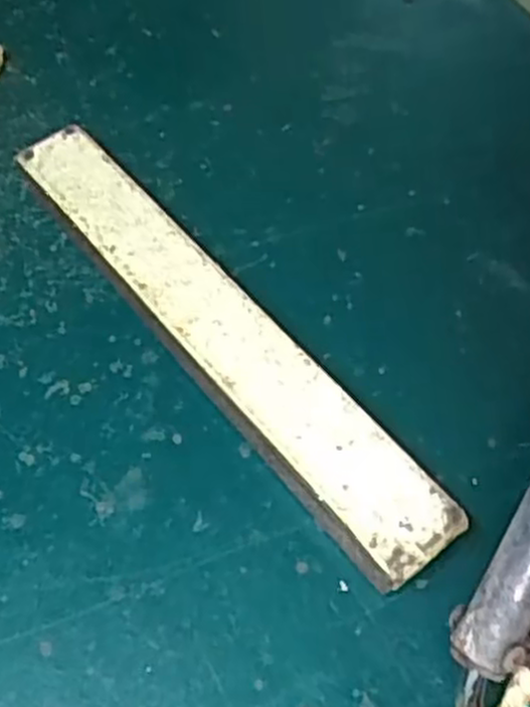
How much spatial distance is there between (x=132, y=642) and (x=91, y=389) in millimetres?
81

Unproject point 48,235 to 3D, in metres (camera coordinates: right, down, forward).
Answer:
(-0.080, -0.044, 0.292)

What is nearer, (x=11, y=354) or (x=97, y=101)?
(x=11, y=354)

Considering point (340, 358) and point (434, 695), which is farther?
point (340, 358)

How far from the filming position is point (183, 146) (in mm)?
313

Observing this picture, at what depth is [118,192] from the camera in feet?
0.909

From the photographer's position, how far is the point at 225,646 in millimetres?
214

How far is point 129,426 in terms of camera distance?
0.248 metres

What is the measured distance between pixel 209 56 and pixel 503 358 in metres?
0.183

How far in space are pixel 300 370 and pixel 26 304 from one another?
104 mm

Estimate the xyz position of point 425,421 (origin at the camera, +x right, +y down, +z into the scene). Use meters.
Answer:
(0.050, 0.021, 0.248)

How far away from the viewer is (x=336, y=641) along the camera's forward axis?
214 millimetres

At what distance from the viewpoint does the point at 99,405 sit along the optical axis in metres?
0.253

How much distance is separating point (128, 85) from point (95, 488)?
181mm

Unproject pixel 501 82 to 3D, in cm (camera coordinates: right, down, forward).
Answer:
(9.5, -10.9, 32.4)

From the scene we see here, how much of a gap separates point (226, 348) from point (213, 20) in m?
0.185

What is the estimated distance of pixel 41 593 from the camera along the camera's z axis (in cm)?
22.2

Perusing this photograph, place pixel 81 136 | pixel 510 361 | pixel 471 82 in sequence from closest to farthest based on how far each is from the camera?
1. pixel 510 361
2. pixel 81 136
3. pixel 471 82

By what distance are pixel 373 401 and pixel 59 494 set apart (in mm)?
100

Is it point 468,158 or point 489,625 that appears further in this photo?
point 468,158

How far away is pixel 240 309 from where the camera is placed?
249 millimetres

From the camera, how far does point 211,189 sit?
11.90 inches

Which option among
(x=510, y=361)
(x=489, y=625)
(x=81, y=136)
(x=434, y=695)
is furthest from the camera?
(x=81, y=136)
